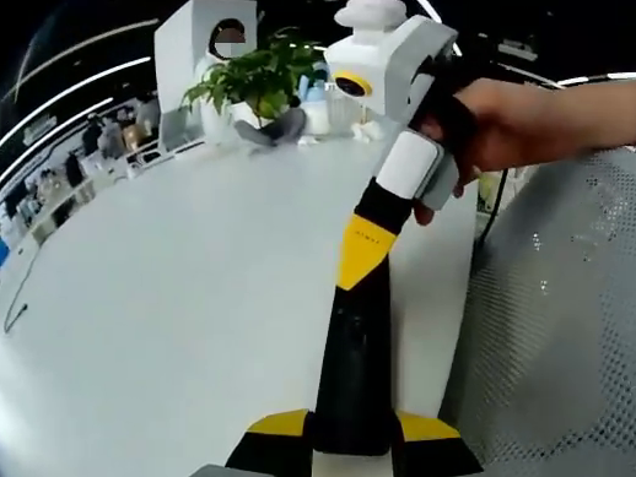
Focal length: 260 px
Report the depth value at the black remote control @ <352, 366>. Give it in centimeters. A rough figure will do.
About 11cm
Report the depth value at pixel <500, 123>. Give it in centimeters. A rough figure will do.
About 12cm
Report the depth value at pixel <203, 393>. Give it in centimeters. A rough figure will do.
About 13cm
Report the depth value at pixel <410, 173>. Give it in centimeters. A rough figure will do.
About 14cm
